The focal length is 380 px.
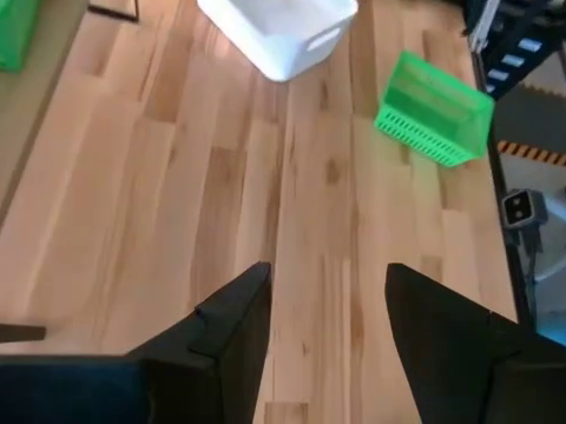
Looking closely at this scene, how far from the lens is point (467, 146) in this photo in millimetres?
517

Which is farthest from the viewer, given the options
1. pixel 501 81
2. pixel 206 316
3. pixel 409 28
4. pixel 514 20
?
pixel 501 81

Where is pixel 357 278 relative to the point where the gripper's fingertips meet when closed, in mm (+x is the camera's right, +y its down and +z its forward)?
(72, 57, 331)

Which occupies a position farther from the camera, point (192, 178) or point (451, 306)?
point (192, 178)

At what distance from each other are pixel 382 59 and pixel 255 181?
318 millimetres

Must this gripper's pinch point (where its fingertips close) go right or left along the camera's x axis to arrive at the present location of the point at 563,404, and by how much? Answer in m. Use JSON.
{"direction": "right", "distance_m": 0.019}

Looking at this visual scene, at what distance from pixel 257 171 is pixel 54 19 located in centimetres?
24.1

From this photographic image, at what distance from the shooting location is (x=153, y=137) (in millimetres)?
451

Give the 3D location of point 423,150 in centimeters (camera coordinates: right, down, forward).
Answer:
(20.0, -8.8, 53.1)

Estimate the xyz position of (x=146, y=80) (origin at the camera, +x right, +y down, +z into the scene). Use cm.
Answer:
(-16.7, -16.2, 47.9)

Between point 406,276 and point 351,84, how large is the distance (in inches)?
20.43

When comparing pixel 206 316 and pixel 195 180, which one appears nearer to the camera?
pixel 206 316

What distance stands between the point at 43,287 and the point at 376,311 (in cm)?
33.9

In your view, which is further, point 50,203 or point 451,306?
point 50,203

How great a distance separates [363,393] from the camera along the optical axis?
38.9cm

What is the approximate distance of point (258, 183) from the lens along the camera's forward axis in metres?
0.460

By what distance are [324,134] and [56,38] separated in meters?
0.316

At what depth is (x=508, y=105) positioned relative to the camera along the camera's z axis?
6.026 feet

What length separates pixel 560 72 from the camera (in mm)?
2345

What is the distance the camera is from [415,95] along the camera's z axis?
0.563m

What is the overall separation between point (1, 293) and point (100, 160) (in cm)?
15.8

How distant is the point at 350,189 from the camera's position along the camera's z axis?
48.8cm

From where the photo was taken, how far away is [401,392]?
15.72 inches

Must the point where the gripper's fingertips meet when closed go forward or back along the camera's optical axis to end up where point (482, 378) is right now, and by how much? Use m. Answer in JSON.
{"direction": "back", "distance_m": 0.049}

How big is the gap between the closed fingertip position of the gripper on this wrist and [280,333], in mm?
306

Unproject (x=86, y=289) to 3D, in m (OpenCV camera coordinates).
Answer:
(-0.186, 0.073, 0.369)

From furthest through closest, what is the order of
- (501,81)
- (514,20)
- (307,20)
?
(501,81) > (514,20) > (307,20)
